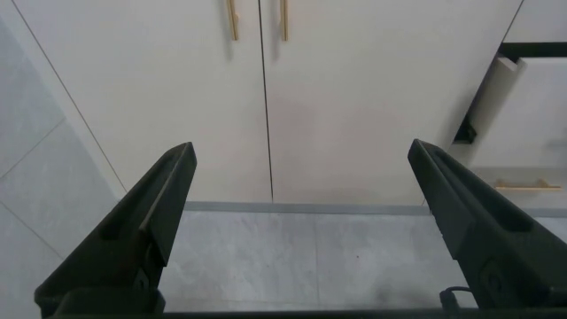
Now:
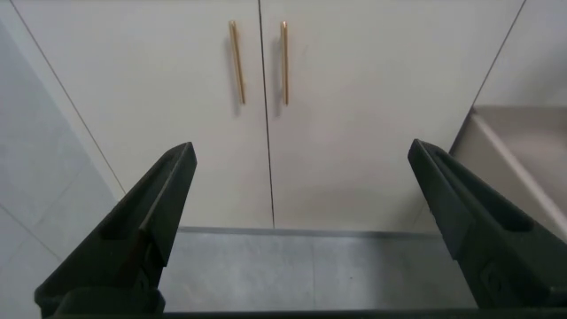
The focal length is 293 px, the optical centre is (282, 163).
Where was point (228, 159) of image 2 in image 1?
[220, 115]
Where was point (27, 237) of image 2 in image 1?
out of view
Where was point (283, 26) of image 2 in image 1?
out of view
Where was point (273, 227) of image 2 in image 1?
[272, 201]
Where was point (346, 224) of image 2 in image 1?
[352, 196]
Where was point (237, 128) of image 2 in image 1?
[230, 76]
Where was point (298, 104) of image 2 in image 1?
[299, 42]
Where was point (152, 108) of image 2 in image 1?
[132, 49]
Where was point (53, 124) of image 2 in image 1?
[17, 68]
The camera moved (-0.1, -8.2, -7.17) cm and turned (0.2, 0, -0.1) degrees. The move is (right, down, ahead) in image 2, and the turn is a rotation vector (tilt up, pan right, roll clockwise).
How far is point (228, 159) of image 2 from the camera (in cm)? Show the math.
In image 1: (220, 115)
Lens distortion: small
With the camera's turn undone = (220, 115) rotated by (-0.2, 0, 0.1) degrees = (220, 116)
Disparity in y = 116 − 159 = -43 px
Pixels from centre = 116 − 163 = -47 px
Depth = (focal length × move down − pixels from centre × move ahead) / disparity = (293 × (-8.2) − (-47) × (-7.17)) / (-43) = (-2402.6 − 336.99) / (-43) = -2739.59 / (-43) = 63.7 cm
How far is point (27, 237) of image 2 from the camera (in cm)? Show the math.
In image 1: out of view, so can't triangulate
Estimated depth ≈ 50.8 cm
